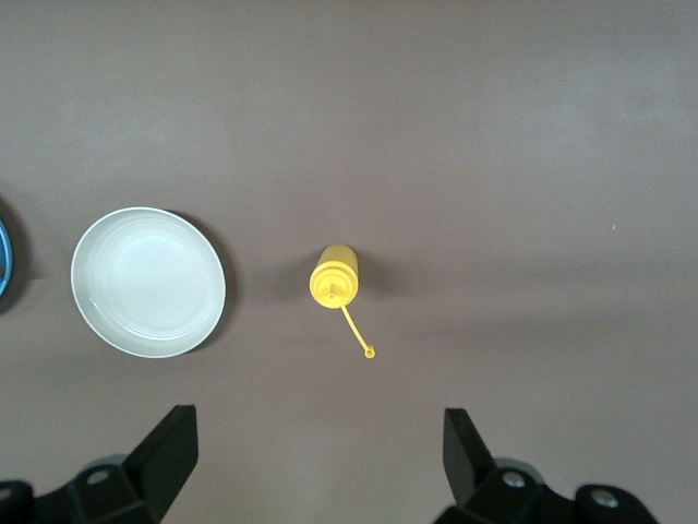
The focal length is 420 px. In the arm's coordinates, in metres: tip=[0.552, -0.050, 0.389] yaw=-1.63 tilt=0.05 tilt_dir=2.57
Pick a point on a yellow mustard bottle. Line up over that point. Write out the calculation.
Yellow mustard bottle: at (334, 278)
Going straight down, the gripper lands at: (344, 285)
Error right in the picture ≈ -0.009 m
Error up in the picture ≈ 0.006 m
Picture right, in the arm's axes = (cos(yaw), sin(yaw)) = (cos(-1.63), sin(-1.63)) = (-0.059, -0.998)
Picture up, in the arm's axes = (-sin(yaw), cos(yaw)) = (0.998, -0.059)
Move = error right × picture right + error up × picture up = -0.009 × (-0.059, -0.998) + 0.006 × (0.998, -0.059) = (0.007, 0.009) m
New position = tip + move = (0.552, -0.050) + (0.007, 0.009) = (0.559, -0.041) m
Distance to move = √(0.007² + 0.009²) = 0.011 m
Lined up before the move (within 0.02 m)? 0.011 < 0.02, so yes
